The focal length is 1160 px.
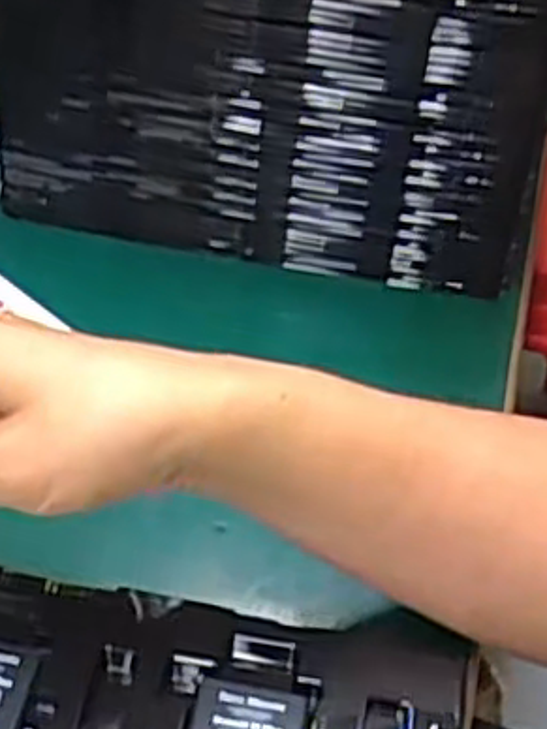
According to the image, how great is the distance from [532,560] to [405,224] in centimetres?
23.3

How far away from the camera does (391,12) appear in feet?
1.705

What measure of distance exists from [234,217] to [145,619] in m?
0.251

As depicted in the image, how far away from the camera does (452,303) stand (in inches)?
24.58

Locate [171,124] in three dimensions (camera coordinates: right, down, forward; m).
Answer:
(-0.051, -0.121, 0.582)

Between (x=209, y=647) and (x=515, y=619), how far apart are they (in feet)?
0.367

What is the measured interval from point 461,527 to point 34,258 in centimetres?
33.6

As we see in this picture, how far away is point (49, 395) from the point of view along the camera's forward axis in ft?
1.153

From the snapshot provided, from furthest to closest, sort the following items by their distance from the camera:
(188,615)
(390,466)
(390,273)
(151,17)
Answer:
(390,273)
(151,17)
(188,615)
(390,466)

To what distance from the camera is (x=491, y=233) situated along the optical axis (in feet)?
1.946

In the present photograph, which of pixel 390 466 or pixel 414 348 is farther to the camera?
pixel 414 348

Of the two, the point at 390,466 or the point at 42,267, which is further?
the point at 42,267

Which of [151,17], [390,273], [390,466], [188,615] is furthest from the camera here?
[390,273]

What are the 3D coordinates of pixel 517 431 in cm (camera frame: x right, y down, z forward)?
(8.8, 2.4, 41.8)

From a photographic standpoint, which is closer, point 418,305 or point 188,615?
point 188,615

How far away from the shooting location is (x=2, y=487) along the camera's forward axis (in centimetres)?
34.9

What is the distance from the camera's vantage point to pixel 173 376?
1.202 feet

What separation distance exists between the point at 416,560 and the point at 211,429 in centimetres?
9.9

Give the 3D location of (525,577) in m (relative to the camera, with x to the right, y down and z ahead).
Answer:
(0.089, 0.076, 0.413)

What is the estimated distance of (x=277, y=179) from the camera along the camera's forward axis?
0.589 m

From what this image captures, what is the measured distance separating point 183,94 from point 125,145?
4.5 centimetres

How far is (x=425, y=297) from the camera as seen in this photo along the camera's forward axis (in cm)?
62.4

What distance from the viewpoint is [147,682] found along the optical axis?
0.418 meters
